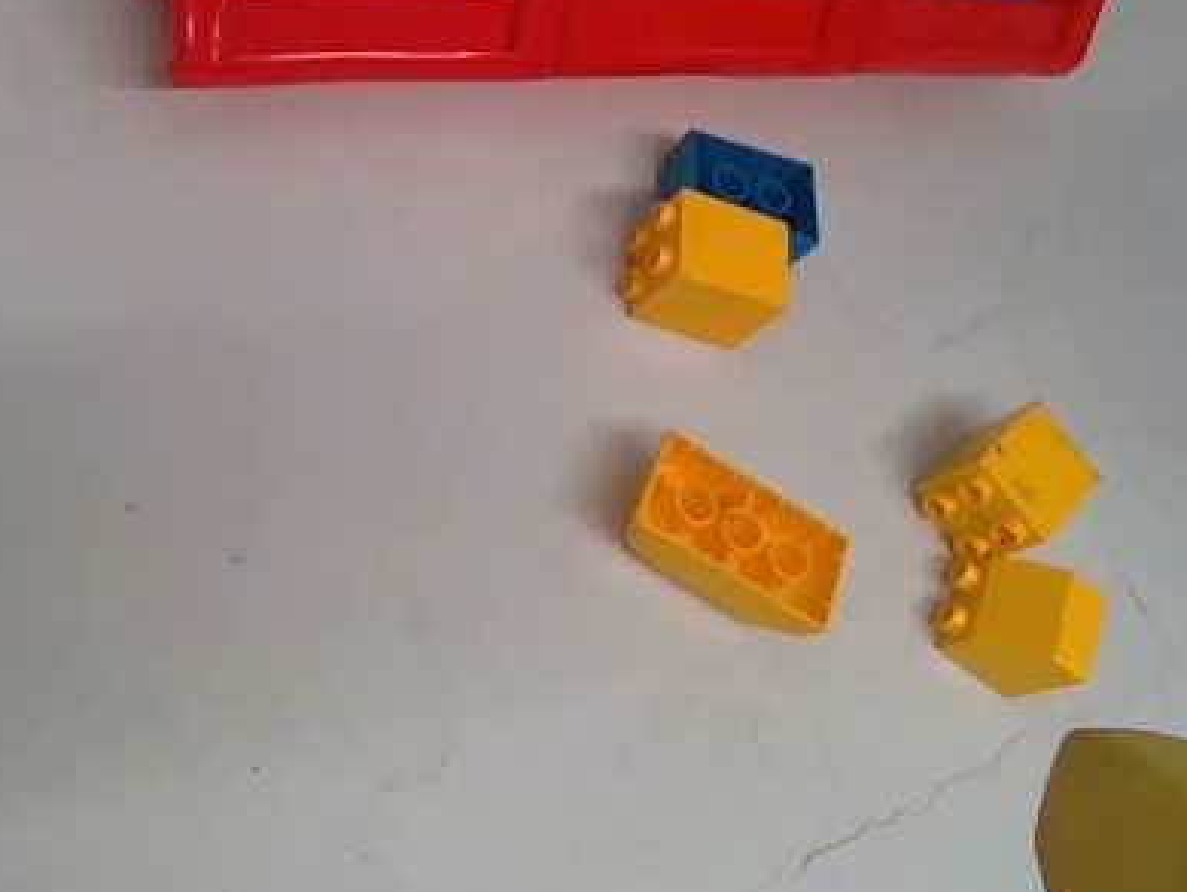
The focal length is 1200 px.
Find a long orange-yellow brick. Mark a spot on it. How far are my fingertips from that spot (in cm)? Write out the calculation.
Where the fingertips would meet: pixel (438, 797), depth: about 9.4 cm
Long orange-yellow brick: pixel (741, 525), depth: about 34.0 cm
Ahead = object depth - fingertip depth = 34.0 - 9.4 = 24.6 cm
Right of the fingertips: about 9.0 cm
Down from the fingertips: about 1.4 cm
Distance = sqrt(ahead^2 + right^2 + down^2) = sqrt(24.6^2 + 9.0^2 + 1.4^2) = 26.2 cm
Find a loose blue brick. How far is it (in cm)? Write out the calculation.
Pixel: (741, 190)
Edges: (668, 149), (816, 220)
Apparent size = sqrt((816 - 668)^2 + (220 - 149)^2) = 164 px
Actual size: about 5.4 cm
Distance = focal length * actual size / apparent size = 1200 * 5.4 / 164 = 39.5 cm
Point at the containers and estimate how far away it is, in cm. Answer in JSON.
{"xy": [680, 28], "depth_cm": 38.6}
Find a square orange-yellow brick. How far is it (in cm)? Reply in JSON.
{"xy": [710, 263], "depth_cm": 36.0}
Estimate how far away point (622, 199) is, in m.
0.40
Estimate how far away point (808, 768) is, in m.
0.34
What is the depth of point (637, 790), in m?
0.32
